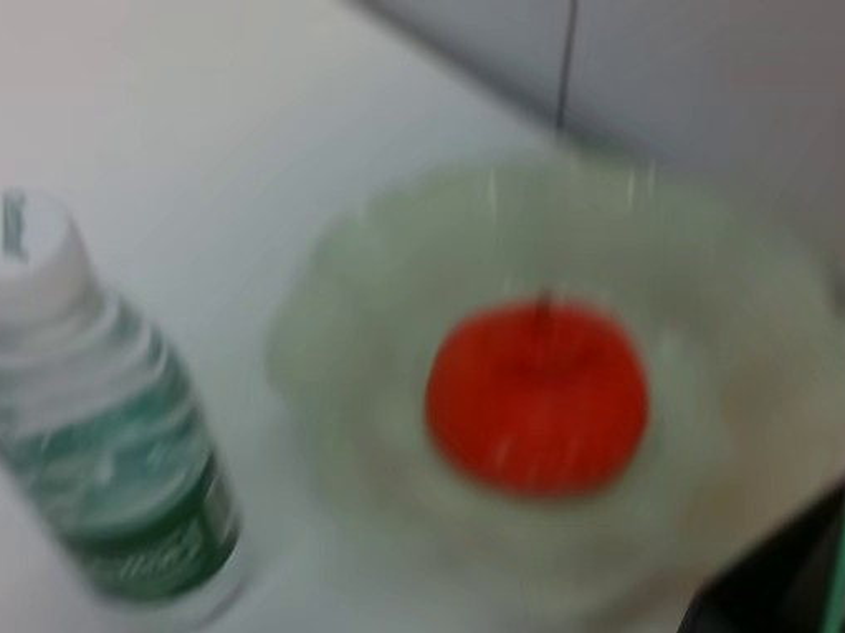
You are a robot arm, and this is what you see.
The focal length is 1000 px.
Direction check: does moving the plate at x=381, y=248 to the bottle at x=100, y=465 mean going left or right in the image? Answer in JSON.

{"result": "left"}

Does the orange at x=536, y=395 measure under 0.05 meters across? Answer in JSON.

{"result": false}

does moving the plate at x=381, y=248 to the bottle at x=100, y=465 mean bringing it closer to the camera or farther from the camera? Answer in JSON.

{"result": "closer"}

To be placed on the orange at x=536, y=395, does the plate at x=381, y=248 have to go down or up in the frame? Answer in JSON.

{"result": "down"}

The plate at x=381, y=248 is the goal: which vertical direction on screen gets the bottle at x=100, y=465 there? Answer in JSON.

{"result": "up"}

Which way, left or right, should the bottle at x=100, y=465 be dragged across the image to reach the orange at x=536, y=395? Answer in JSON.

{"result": "right"}

